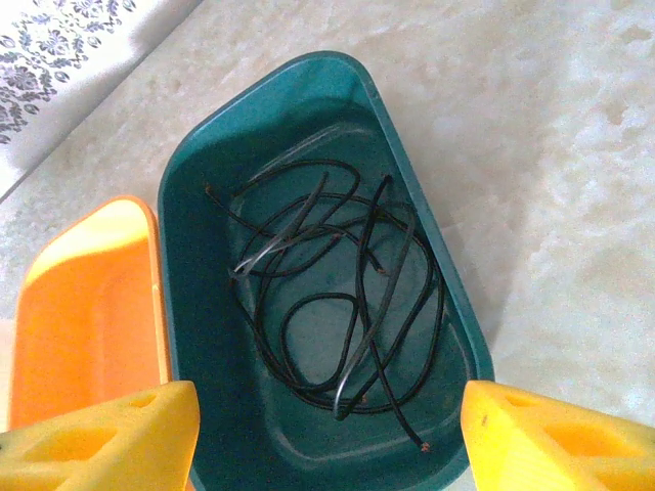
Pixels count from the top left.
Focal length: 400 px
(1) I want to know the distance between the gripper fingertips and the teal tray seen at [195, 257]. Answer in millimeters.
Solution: 205
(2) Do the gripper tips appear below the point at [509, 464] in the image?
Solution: no
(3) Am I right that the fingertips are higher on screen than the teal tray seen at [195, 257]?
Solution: no
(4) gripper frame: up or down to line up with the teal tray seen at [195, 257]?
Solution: down
